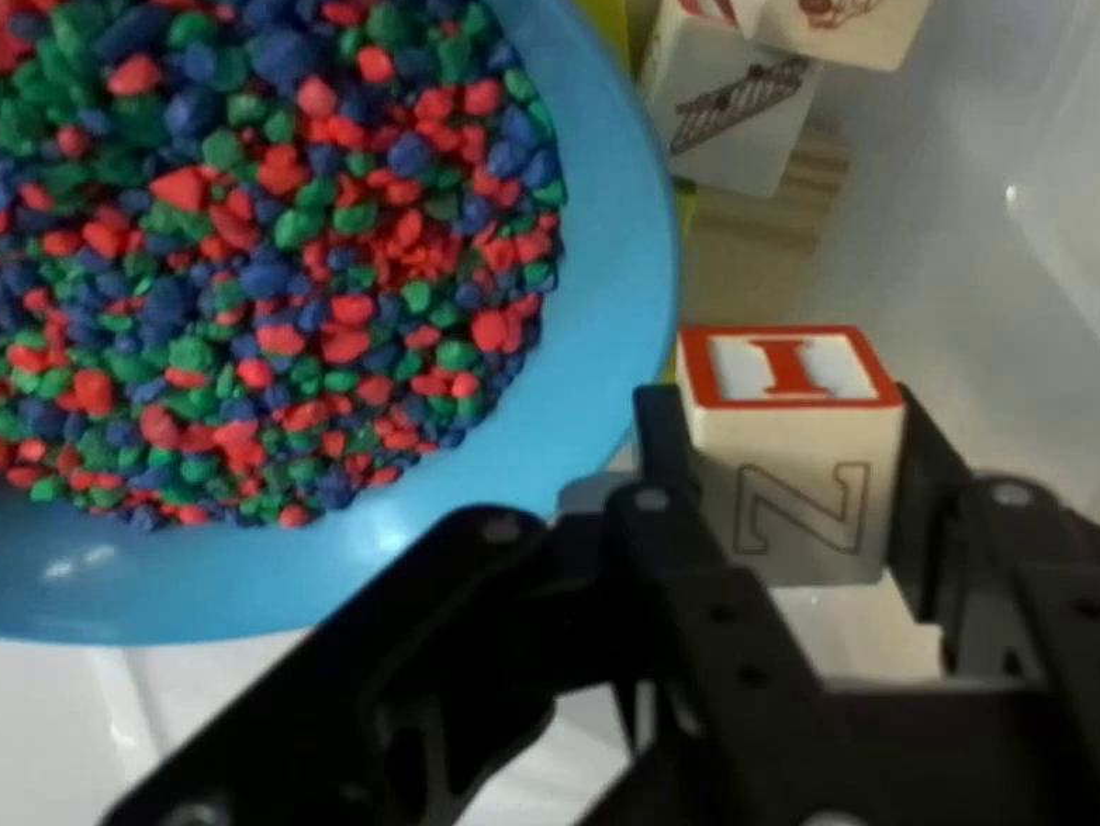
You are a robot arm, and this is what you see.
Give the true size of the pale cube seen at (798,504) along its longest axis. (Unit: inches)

1.6in

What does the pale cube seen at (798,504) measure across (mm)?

29mm

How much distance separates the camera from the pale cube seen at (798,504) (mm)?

148mm

